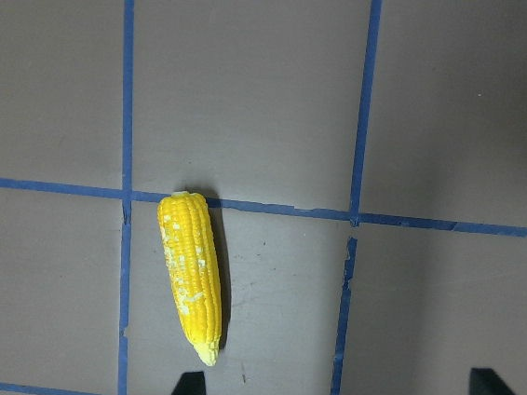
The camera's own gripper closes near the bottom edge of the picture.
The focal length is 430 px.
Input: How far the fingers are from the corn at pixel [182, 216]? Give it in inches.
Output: I'd put it at 11 inches.
